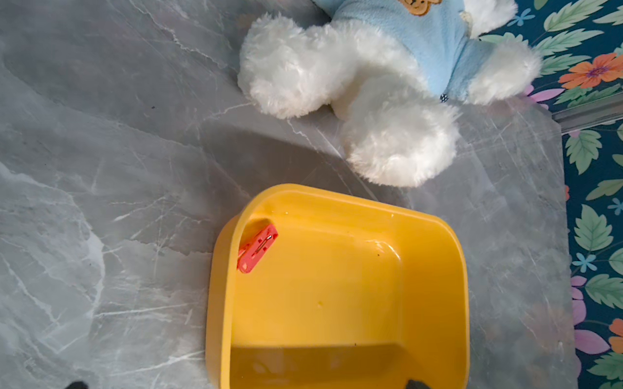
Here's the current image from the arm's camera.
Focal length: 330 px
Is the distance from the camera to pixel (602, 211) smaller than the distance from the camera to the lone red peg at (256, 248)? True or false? false
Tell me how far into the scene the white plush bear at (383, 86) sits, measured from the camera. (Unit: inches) Close to 10.3 inches.
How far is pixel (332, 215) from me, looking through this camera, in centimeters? The depth is 29.3 centimeters.
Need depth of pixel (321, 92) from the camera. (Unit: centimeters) Somewhere near 26.6 centimeters.
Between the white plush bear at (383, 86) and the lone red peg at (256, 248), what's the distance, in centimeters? They're about 15.1 centimeters apart.
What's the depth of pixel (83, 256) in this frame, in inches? It's roughly 7.7 inches from the lens.
